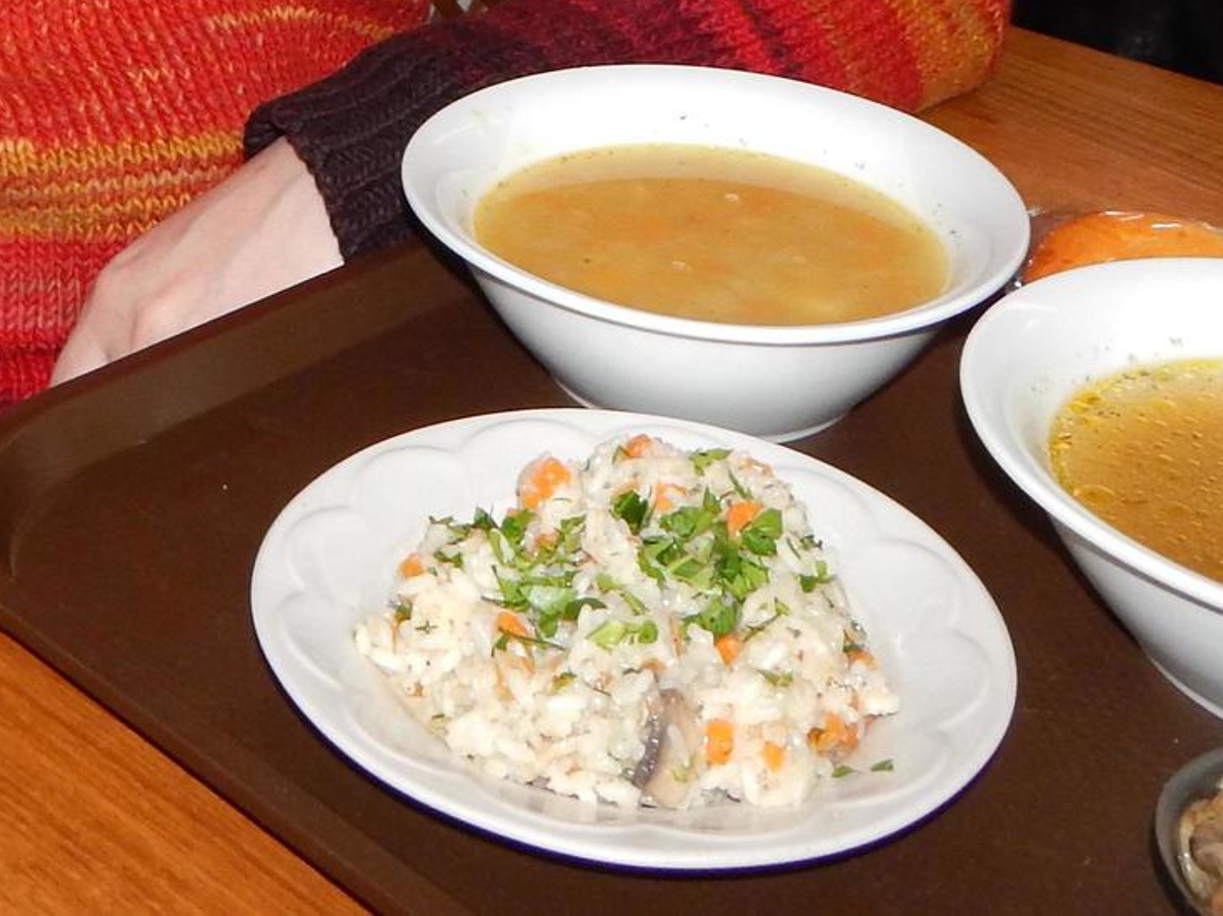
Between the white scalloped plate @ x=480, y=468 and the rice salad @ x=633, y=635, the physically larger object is the white scalloped plate.
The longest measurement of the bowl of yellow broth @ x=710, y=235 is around 0.183 meters.
